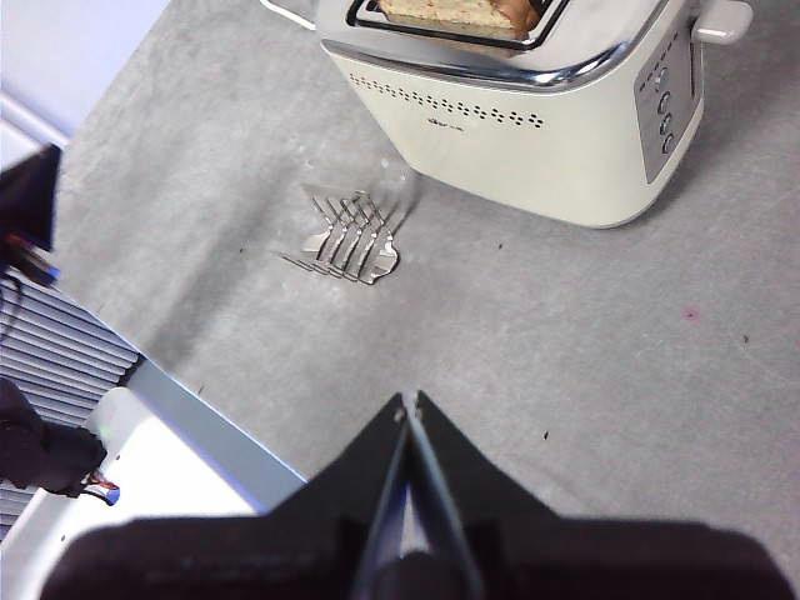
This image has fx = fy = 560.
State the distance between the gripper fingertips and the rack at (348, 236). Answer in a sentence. The fingertips are 442 millimeters from the rack at (348, 236).
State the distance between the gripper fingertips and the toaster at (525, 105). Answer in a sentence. The fingertips are 255 millimeters from the toaster at (525, 105).
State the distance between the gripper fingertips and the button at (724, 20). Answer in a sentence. The fingertips are 324 millimeters from the button at (724, 20).
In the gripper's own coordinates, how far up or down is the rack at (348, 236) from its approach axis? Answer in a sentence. The gripper's vertical error to the rack at (348, 236), expressed in its own frame, is 71 millimeters down.
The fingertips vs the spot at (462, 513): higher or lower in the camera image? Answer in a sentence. In the camera image, the fingertips appear higher than the spot at (462, 513).
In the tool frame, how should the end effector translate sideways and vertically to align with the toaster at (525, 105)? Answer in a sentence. The in-plane displacement from the gripper axis to the toaster at (525, 105) amounts to 66 millimeters to the right and 58 millimeters up.
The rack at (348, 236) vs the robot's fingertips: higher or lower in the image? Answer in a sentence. The rack at (348, 236) is higher in the image.
